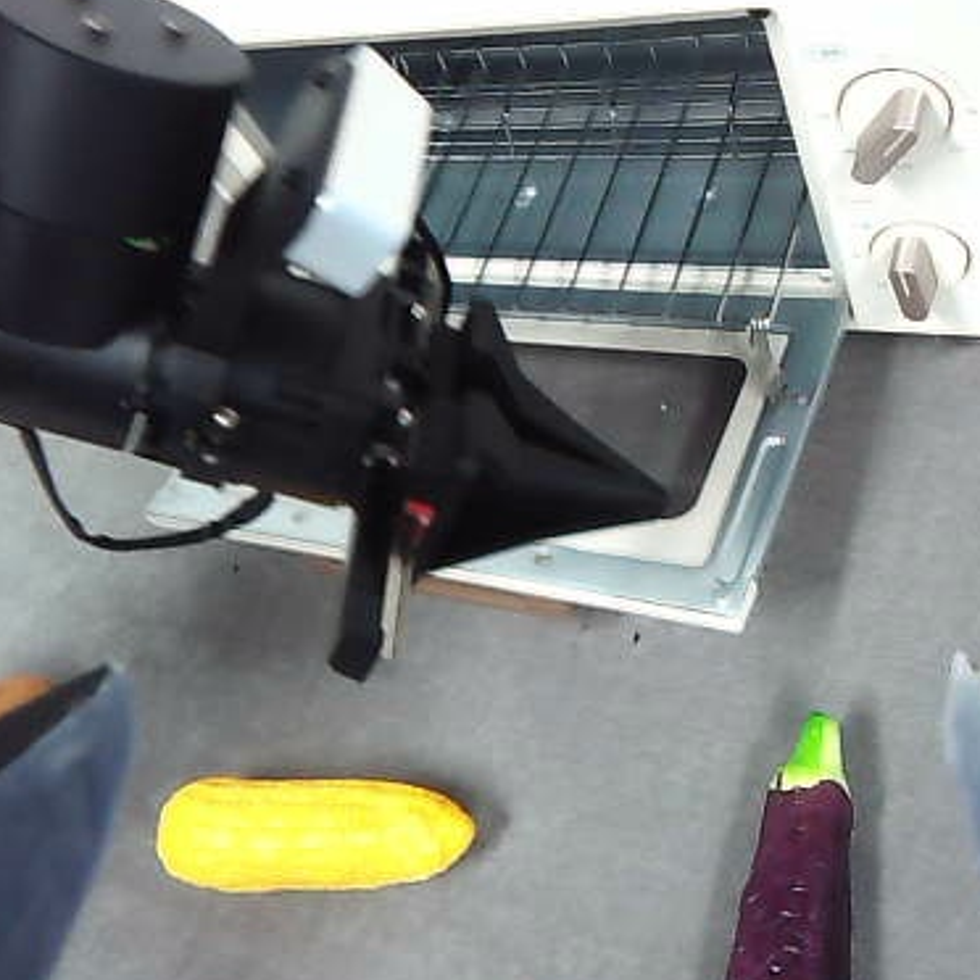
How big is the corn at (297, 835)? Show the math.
Real size ≈ 12.9 cm
Edge pixels: (156, 833), (472, 839)
Size in pixels = √((472 - 156)² + (839 - 833)²) = 316 px
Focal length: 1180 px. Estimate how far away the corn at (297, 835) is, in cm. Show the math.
Depth = focal length × real size / size in pixels = 1180 × 12.9 / 316 = 48.2 cm
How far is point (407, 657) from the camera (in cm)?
52.7
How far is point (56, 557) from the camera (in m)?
0.635
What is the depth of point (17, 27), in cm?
23.8
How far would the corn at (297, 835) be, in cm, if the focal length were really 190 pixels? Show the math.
Depth = focal length × real size / size in pixels = 190 × 12.9 / 316 = 7.8 cm
